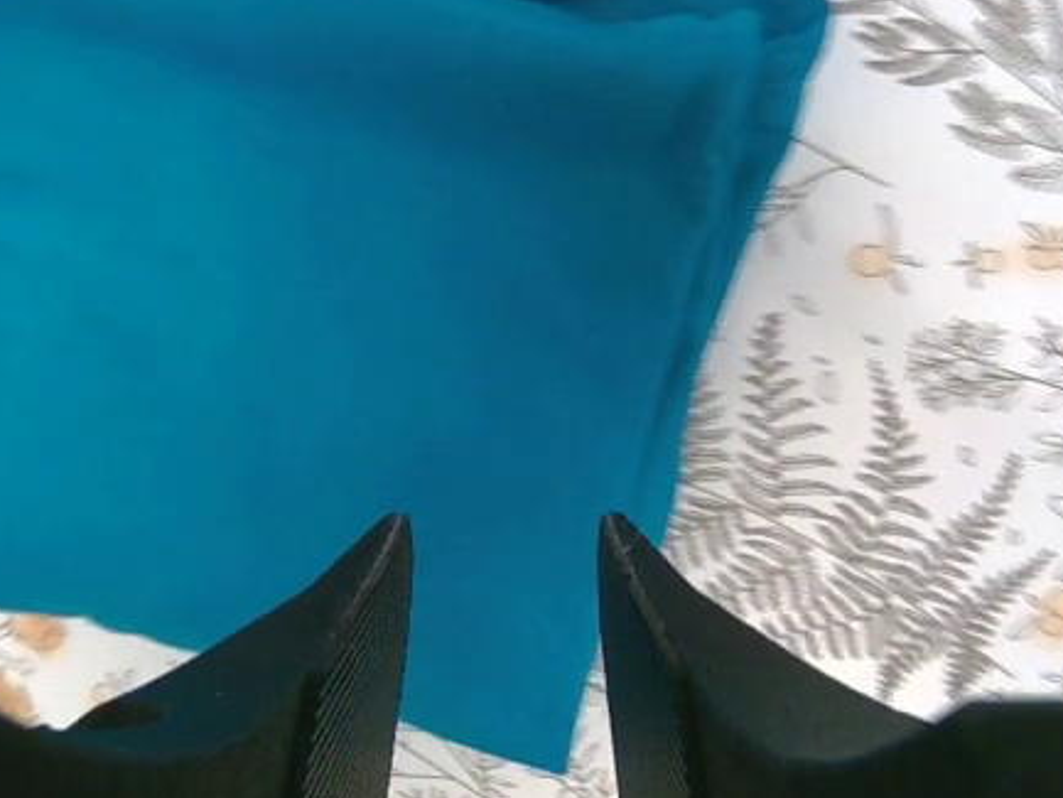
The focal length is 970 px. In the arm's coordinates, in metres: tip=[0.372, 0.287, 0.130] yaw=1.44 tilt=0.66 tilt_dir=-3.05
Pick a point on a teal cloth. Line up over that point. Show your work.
Teal cloth: at (349, 187)
Spot straight below the gripper: (570, 402)
Offset right in the image: about -0.056 m
Offset up in the image: about 0.051 m
Image right, in the arm's axes = (cos(yaw), sin(yaw)) = (cos(1.44), sin(1.44)) = (0.130, 0.991)
Image up, in the arm's axes = (-sin(yaw), cos(yaw)) = (-0.991, 0.130)
Move = offset right * image right + offset up * image up = -0.056 * (0.130, 0.991) + 0.051 * (-0.991, 0.130) = (-0.058, -0.049) m
New position = tip + move = (0.372, 0.287) + (-0.058, -0.049) = (0.314, 0.238) m
Distance to move = sqrt((-0.058)^2 + (-0.049)^2) = 0.076 m
Lined up already (within 0.02 m)? 0.076 >= 0.02, so no
